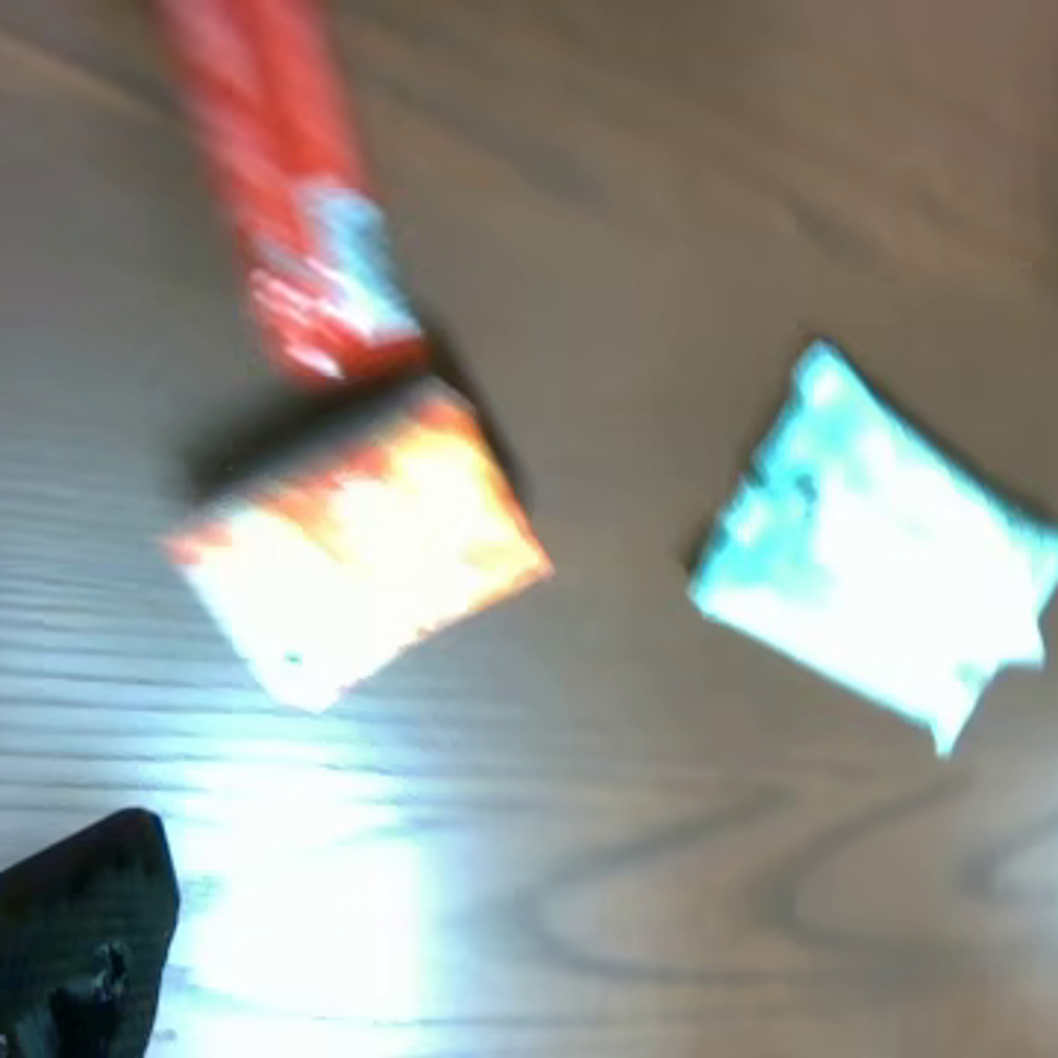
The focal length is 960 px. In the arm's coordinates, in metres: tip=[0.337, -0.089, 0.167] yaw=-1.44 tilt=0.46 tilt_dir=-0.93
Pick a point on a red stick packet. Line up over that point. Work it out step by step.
Red stick packet: at (265, 92)
Spot straight below the gripper: (367, 538)
Error right in the image ≈ -0.014 m
Error up in the image ≈ 0.100 m
Image right, in the arm's axes = (cos(yaw), sin(yaw)) = (cos(-1.44), sin(-1.44)) = (0.130, -0.991)
Image up, in the arm's axes = (-sin(yaw), cos(yaw)) = (0.991, 0.130)
Move = error right * image right + error up * image up = -0.014 * (0.130, -0.991) + 0.100 * (0.991, 0.130) = (0.097, 0.027) m
Target = tip + move = (0.337, -0.089) + (0.097, 0.027) = (0.434, -0.062) m
Length of the move = sqrt(0.097^2 + 0.027^2) = 0.101 m
Lined up before moving (within 0.02 m)? 0.101 >= 0.02, so no
